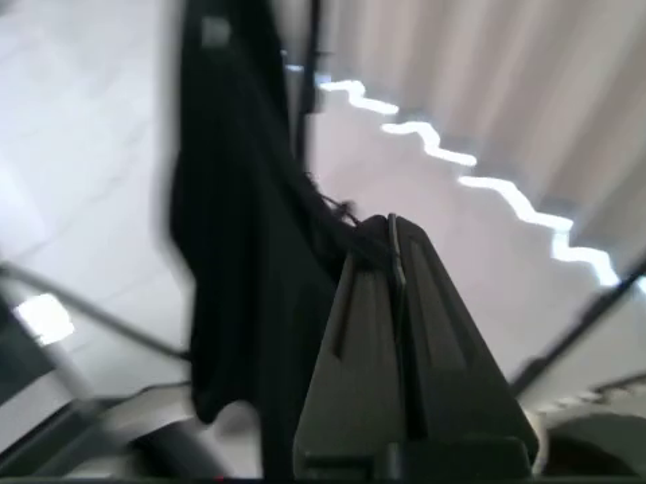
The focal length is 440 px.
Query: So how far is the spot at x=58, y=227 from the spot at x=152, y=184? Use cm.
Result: I'd say 29.3 centimetres.
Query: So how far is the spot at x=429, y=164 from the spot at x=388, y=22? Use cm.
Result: I'd say 52.6 centimetres.
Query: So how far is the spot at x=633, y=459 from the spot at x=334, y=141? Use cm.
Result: I'd say 127.6 centimetres.
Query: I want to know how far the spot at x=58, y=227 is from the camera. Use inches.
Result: The depth is 50.9 inches.
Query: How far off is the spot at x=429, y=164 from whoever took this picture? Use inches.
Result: 61.8 inches or so.
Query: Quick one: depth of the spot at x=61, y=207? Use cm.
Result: Approximately 133.8 centimetres.
